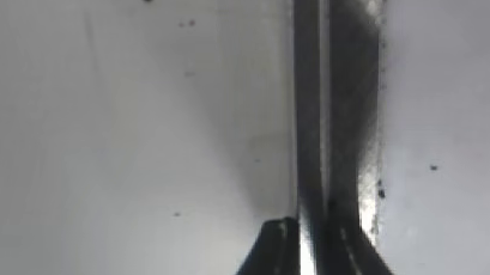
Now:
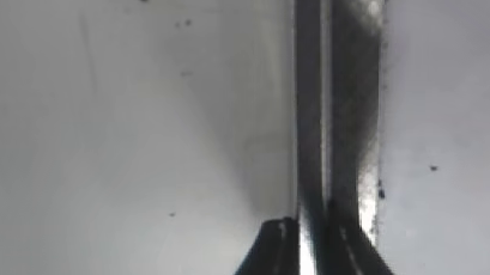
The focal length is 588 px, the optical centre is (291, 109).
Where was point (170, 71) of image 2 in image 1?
[173, 72]
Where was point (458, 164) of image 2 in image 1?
[460, 164]
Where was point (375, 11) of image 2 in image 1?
[373, 10]
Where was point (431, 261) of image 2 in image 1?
[434, 261]
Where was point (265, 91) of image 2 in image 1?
[266, 91]
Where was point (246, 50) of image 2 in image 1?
[247, 51]
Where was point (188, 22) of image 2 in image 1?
[190, 23]
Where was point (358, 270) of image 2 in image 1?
on the gripper
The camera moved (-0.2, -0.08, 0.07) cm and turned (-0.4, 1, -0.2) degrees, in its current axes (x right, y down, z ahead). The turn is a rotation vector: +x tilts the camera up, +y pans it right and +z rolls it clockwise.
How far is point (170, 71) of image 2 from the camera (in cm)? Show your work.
In image 1: (173, 72)
Lens distortion: small
With the camera's turn undone = (173, 72) rotated by (0.4, -1, 0.2) degrees = (162, 67)
Parallax in x = 162 - 170 = -8 px, too small to triangulate
Depth by eye ≈ 12.0 cm
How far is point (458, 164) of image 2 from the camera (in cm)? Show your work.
In image 1: (460, 164)
Lens distortion: small
With the camera's turn undone = (460, 164) rotated by (0.4, -1, 0.2) degrees = (449, 160)
Parallax in x = 449 - 458 = -9 px, too small to triangulate
Depth by eye ≈ 12.7 cm
